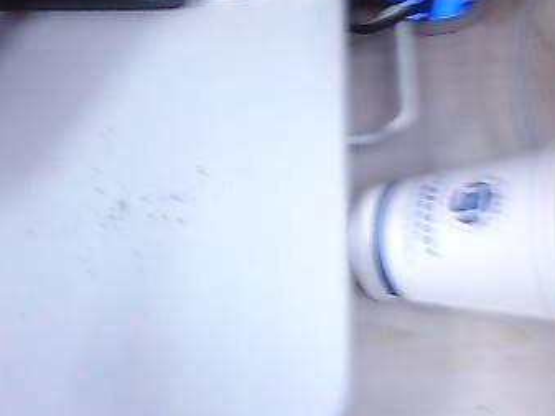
**Question:** So how far away from us is the surface at <422, 398> in this picture? In inches, please. Reply in plain English.
**Answer:** Around 12.8 inches.

**Question:** Work out how far the surface at <410, 23> is from the camera's viewpoint. In inches, please. Reply in plain English.
**Answer:** Depth: 18.2 inches.

**Question:** Which is at a greater distance from the camera, the surface at <89, 9> or the surface at <88, 272>? Reply in plain English.
**Answer:** The surface at <89, 9> is further.

**Question:** Is it the surface at <2, 393> or the surface at <386, 375> that's closer to the camera? Reply in plain English.
**Answer:** Closer: the surface at <2, 393>

**Question:** Report the depth value at the surface at <186, 314>. In inches, please. Reply in plain English.
**Answer:** Around 11.6 inches.

**Question:** distance the surface at <88, 272> and the surface at <422, 398>
In inches, please. Reply in plain English.
**Answer:** Somewhere around 6.0 inches.

